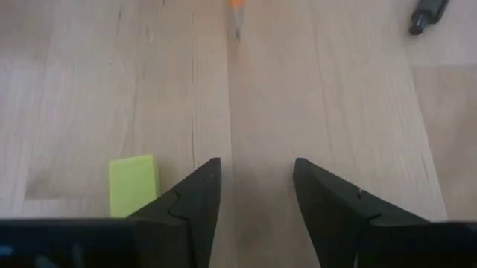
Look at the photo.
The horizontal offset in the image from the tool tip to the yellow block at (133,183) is 2.1 inches to the left.
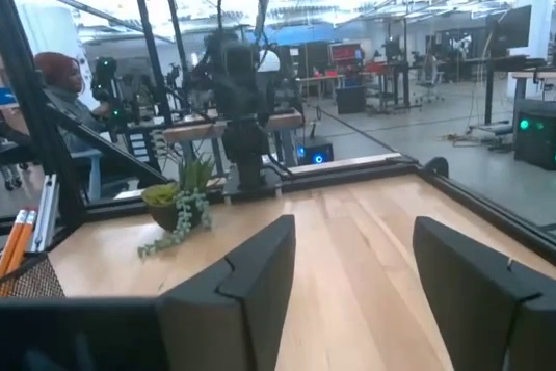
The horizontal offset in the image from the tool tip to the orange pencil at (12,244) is 13.0 inches to the left.
